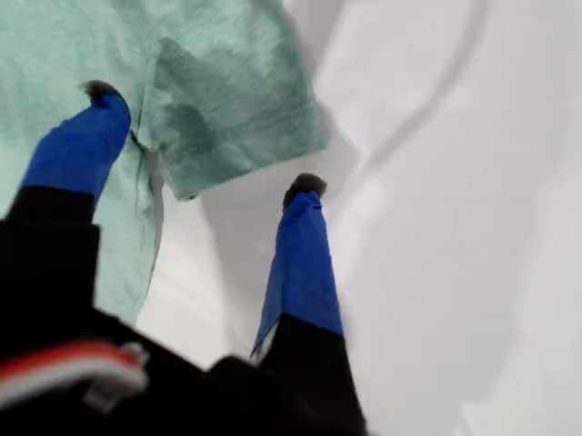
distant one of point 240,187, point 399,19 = point 240,187
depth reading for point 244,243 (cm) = 25.8
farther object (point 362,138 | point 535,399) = point 535,399
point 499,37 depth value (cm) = 19.1
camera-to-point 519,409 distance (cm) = 26.0
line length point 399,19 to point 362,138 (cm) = 5.5
